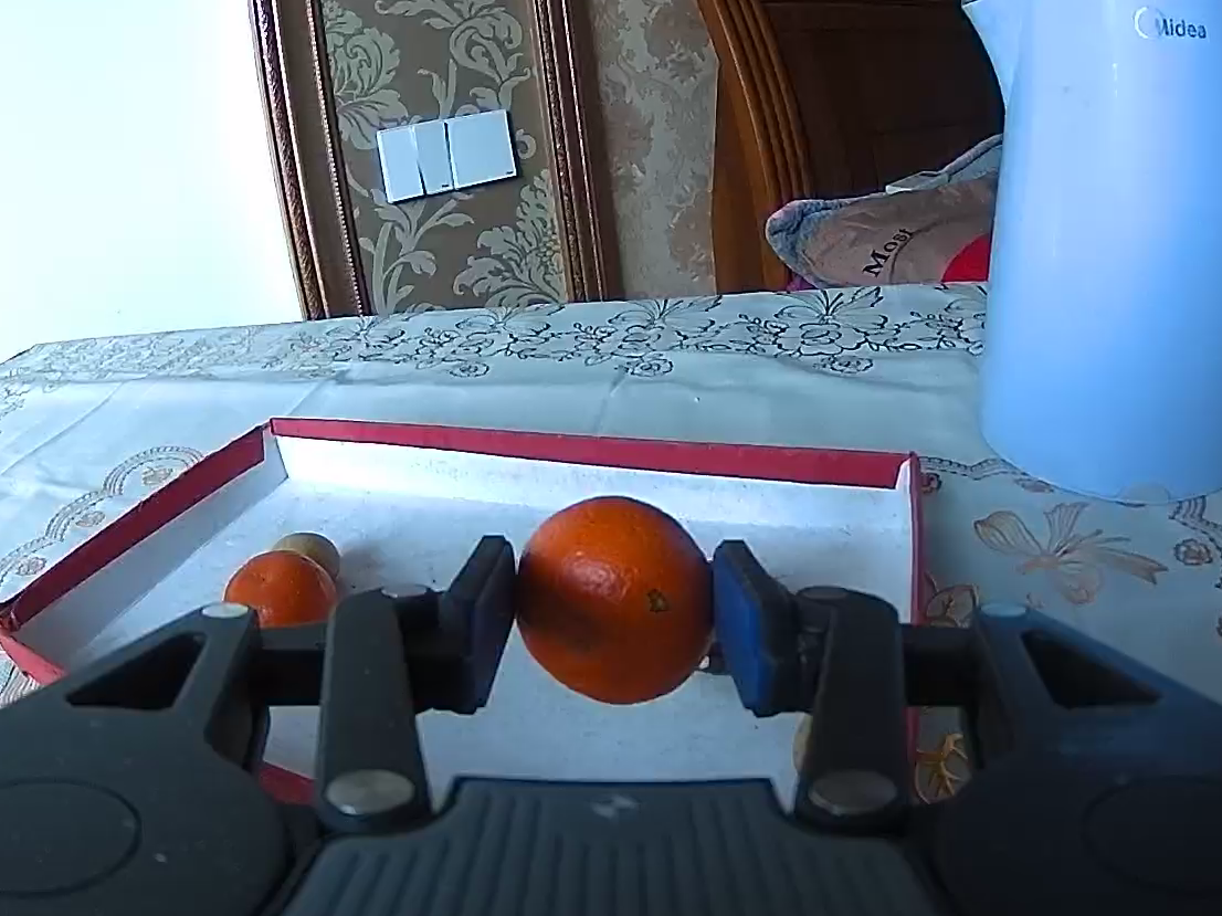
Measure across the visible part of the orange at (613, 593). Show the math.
Real span ~ 3.6 cm
Edge pixels: (613, 496), (613, 703)
Span in the image = 703 - 496 = 207 px
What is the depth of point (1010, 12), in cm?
30.0
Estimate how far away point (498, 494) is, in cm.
36.6
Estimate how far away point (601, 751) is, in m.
0.23
